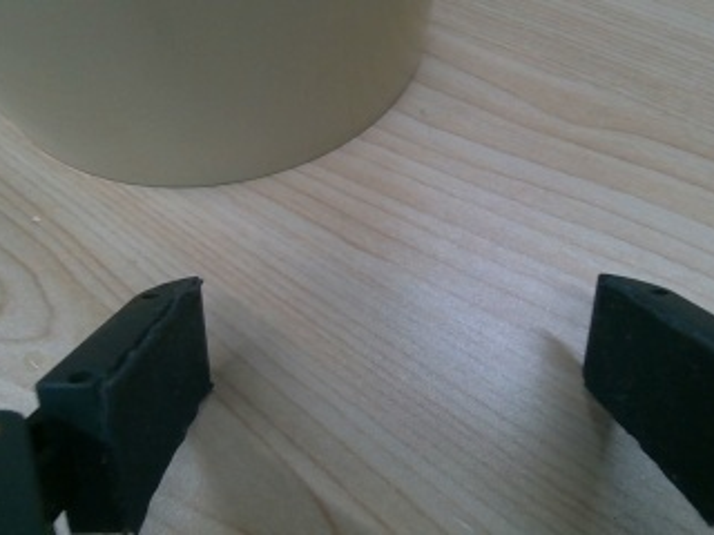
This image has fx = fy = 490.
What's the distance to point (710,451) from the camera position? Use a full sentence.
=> The z-distance from the camera to point (710,451) is 6.4 centimeters.
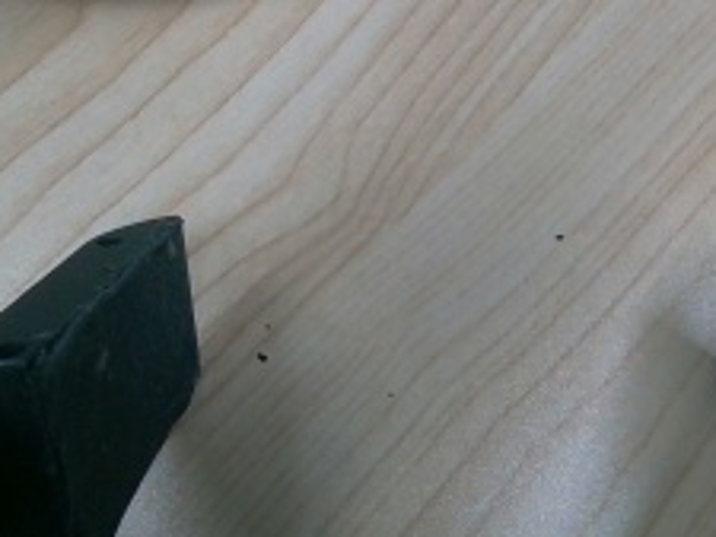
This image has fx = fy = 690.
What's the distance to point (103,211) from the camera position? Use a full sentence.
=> The z-distance from the camera to point (103,211) is 11.4 centimeters.
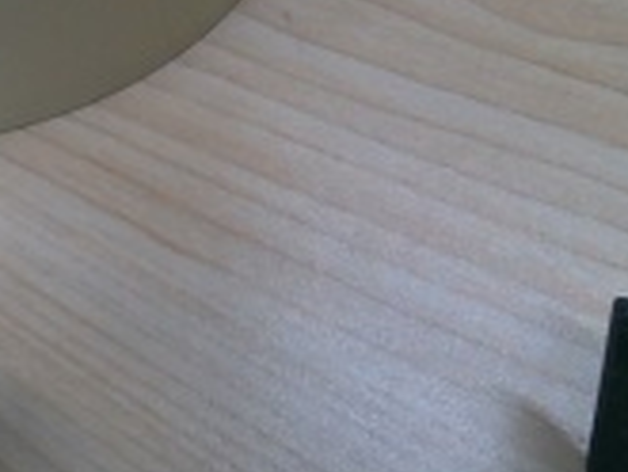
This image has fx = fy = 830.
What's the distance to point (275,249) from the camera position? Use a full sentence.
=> The z-distance from the camera to point (275,249) is 11.7 centimeters.
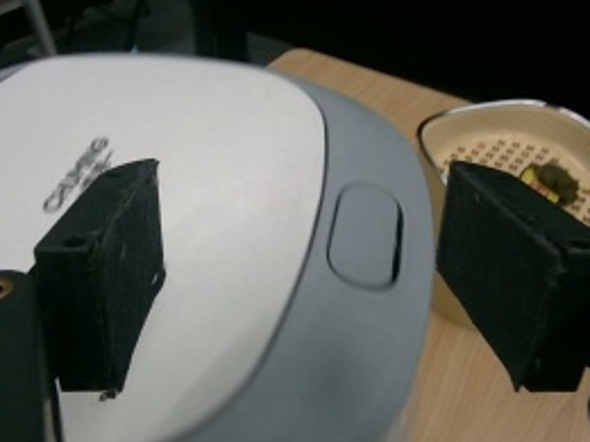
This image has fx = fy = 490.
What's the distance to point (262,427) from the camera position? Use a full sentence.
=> The z-distance from the camera to point (262,427) is 10.9 centimeters.
